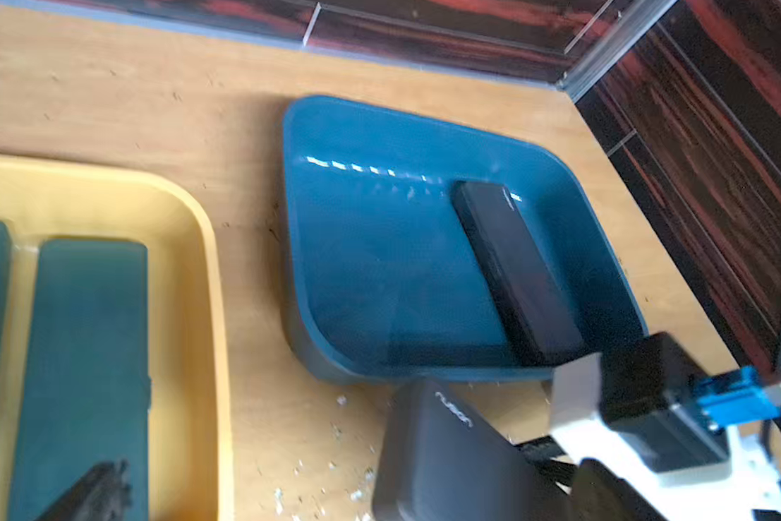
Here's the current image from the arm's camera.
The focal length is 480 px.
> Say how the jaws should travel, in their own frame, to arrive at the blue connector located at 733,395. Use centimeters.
Using the gripper's own axes, the move from the fingertips to the blue connector located at 733,395 is 12.3 cm right, 2.5 cm down and 4.5 cm forward.
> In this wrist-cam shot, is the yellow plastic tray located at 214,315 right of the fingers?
no
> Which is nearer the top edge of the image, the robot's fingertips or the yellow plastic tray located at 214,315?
The yellow plastic tray located at 214,315 is nearer the top of the image than the robot's fingertips.
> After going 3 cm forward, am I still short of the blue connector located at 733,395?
yes
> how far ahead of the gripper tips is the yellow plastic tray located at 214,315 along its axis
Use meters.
Still 0.173 m.
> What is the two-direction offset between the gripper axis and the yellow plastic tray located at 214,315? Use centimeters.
The gripper should go 7.4 cm left and 9.6 cm down.
